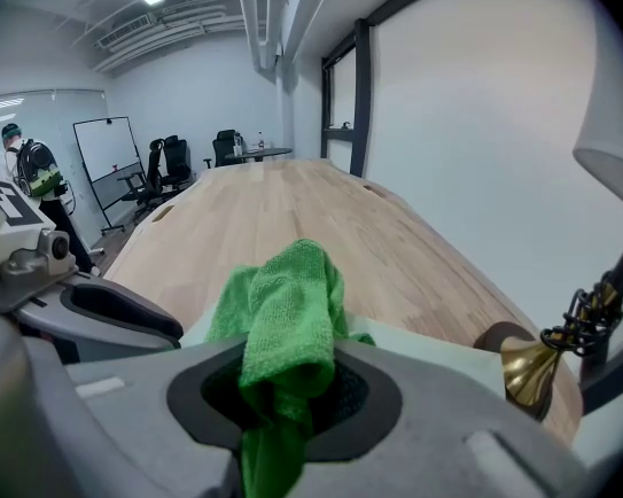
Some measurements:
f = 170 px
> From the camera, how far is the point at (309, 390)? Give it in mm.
That's 77 millimeters.
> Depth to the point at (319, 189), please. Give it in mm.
Roughly 529 millimeters from the viewpoint.
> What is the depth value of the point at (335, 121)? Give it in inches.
The depth is 64.1 inches.
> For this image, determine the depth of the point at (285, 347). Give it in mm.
73 millimeters from the camera.
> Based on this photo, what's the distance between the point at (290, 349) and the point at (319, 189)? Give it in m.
0.514 meters
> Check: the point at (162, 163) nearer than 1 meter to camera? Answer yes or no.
no
